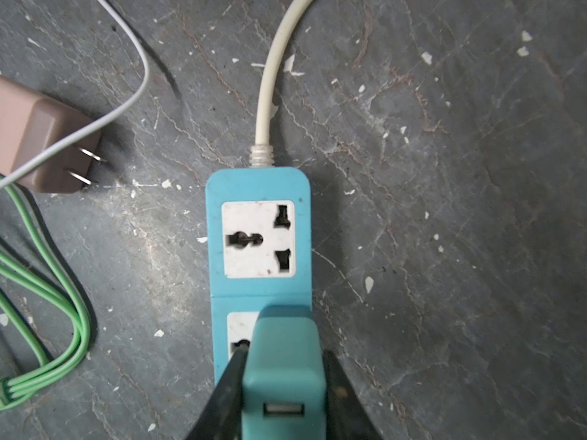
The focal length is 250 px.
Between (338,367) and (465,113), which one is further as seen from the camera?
(465,113)

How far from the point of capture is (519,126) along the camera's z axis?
0.141 m

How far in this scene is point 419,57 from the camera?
0.137 meters

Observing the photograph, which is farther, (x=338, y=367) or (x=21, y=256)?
(x=21, y=256)

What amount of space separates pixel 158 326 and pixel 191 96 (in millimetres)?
129

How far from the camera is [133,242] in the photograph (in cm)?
14.5

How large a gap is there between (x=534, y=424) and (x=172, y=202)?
25.6 centimetres

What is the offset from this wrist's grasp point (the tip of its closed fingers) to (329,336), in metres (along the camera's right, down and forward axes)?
(0.023, 0.016, 0.056)

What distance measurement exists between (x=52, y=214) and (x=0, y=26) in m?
0.101

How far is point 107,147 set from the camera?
14.0 centimetres

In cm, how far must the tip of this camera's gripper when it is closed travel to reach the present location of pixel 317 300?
5.6

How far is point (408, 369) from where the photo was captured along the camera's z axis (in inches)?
6.03

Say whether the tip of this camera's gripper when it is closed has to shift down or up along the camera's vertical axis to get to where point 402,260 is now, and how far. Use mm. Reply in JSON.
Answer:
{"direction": "up", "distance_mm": 28}

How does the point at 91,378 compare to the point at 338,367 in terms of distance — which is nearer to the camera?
the point at 338,367

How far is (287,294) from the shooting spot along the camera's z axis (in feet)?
0.381

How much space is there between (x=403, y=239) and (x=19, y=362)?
0.813 ft

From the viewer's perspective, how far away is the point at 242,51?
13.6cm

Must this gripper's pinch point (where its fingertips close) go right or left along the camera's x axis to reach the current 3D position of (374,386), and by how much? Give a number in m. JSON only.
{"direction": "right", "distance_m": 0.052}

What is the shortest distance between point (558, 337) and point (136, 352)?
25.7cm

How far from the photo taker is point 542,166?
143mm

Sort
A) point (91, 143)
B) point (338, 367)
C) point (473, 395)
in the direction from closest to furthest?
1. point (338, 367)
2. point (91, 143)
3. point (473, 395)

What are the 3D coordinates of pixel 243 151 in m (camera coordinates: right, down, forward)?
(-0.029, -0.037, 0.141)

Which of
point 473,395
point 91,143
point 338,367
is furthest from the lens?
point 473,395

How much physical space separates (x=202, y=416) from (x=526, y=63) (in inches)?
8.28

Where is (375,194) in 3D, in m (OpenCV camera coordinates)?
(0.047, -0.014, 0.144)

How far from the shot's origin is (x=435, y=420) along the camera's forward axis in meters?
0.156

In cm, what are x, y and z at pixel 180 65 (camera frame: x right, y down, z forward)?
(-6.3, -8.0, 13.7)
